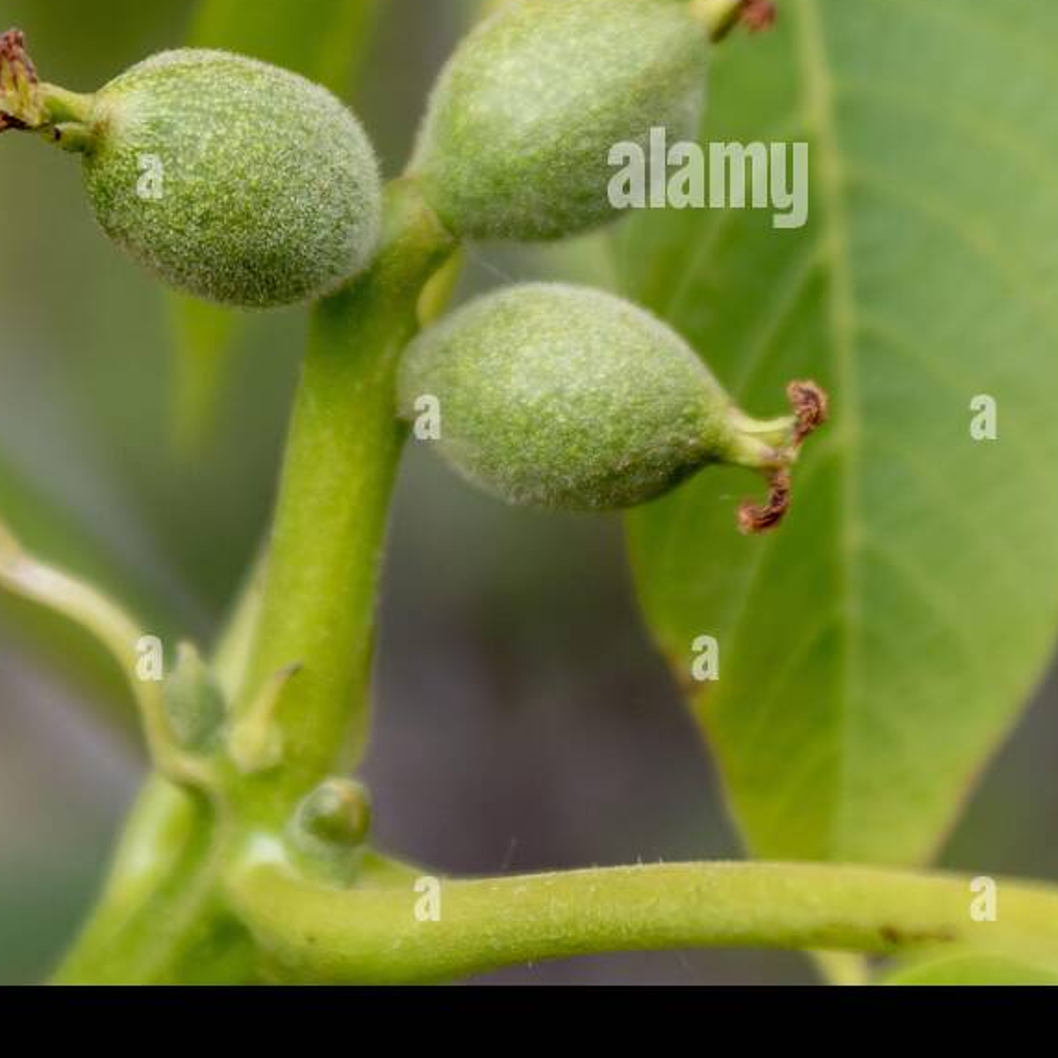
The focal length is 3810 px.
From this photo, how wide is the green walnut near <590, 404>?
I'd put it at 0.5 inches.
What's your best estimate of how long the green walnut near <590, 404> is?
0.9 inches.
